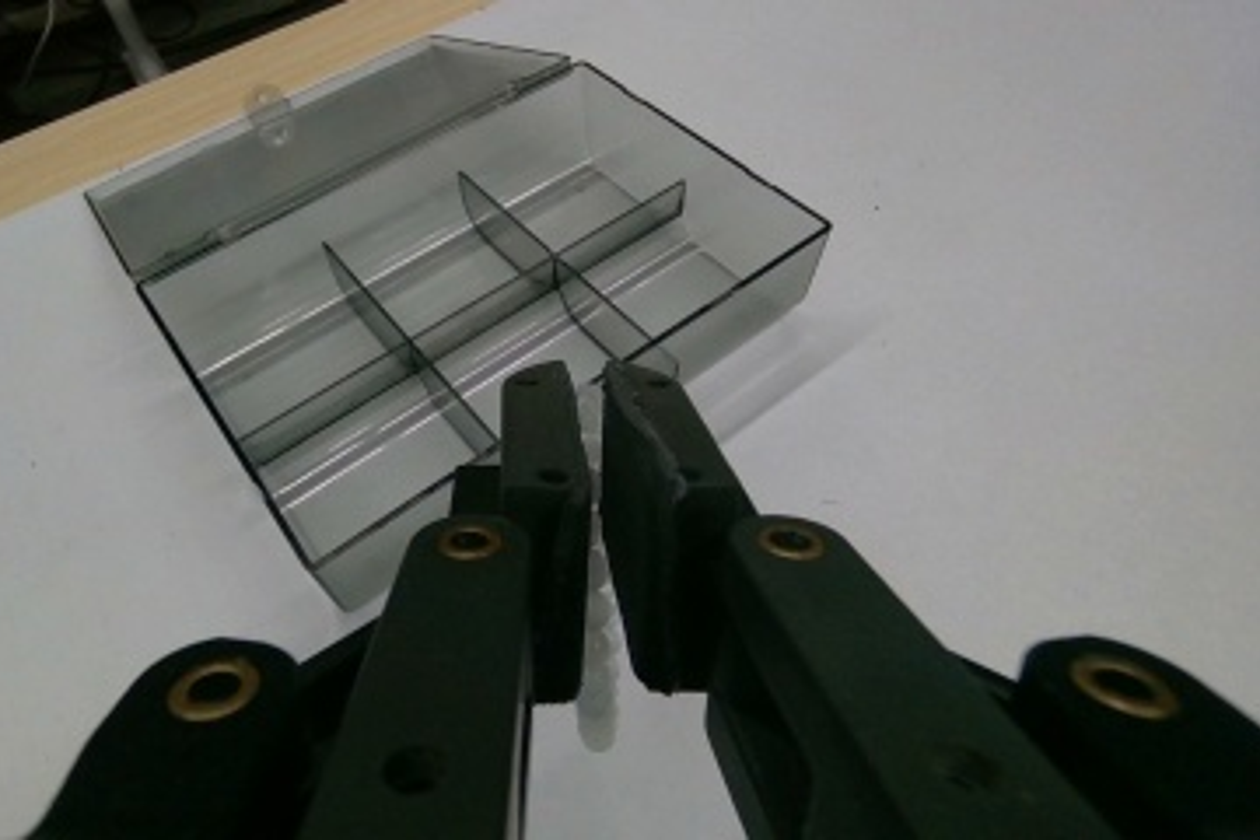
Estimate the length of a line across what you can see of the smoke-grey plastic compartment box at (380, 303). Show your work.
True size ≈ 18.9 cm
Edge pixels: (212, 405), (676, 124)
Size in the image = √((676 − 212)² + (405 − 124)²) = 542 px
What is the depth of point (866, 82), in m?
0.341
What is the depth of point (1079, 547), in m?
0.215
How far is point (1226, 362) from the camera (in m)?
0.247
